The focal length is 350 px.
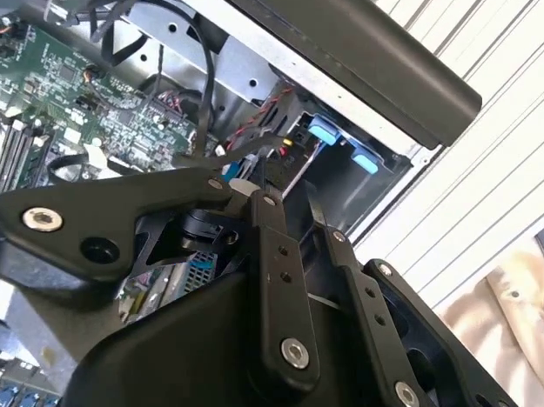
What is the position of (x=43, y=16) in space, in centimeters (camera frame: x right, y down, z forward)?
(-19.4, -15.8, 28.8)

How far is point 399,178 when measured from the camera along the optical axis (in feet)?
0.653

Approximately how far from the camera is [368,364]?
71mm

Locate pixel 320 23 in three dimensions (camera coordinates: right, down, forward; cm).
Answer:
(2.2, -8.2, 15.5)

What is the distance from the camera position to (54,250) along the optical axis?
0.203 feet

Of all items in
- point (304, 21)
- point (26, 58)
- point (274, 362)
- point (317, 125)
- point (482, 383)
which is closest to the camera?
point (274, 362)

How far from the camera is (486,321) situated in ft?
2.110

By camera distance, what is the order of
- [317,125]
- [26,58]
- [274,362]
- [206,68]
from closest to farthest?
[274,362], [317,125], [206,68], [26,58]

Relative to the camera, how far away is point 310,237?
12.7cm

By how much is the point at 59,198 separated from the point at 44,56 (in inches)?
11.80

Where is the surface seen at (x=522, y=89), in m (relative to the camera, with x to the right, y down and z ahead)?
(0.250, -0.114, 0.338)

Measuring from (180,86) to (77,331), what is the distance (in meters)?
0.293

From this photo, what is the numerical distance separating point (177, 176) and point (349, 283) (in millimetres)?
59

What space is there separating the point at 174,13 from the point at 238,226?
0.525ft

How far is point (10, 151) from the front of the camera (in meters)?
0.319

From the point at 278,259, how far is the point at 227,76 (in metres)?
0.178

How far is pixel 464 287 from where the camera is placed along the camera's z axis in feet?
1.525

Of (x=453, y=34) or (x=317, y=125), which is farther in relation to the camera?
(x=453, y=34)

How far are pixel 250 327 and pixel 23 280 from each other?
4.4cm

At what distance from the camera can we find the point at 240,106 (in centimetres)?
33.1

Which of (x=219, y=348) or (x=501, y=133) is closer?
(x=219, y=348)

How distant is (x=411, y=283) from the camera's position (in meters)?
0.456

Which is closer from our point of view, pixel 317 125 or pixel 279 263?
pixel 279 263
